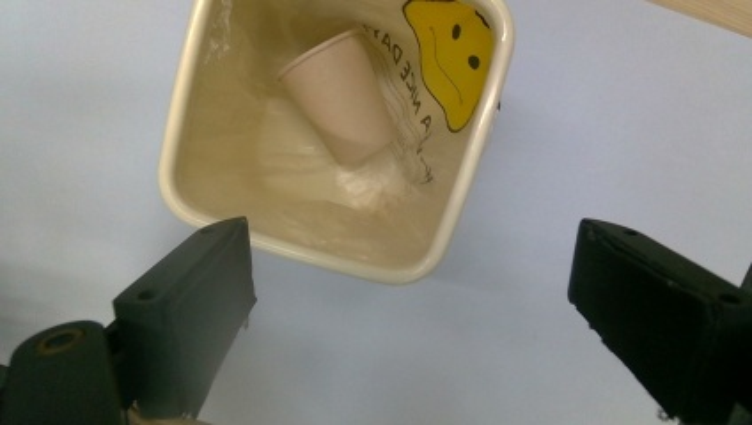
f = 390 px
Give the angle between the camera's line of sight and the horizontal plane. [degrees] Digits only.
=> 82
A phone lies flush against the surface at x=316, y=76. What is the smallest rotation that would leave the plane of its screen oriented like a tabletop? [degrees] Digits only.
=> 20
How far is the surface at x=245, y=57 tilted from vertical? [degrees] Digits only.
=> 1
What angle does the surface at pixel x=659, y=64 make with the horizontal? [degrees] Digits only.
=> 0
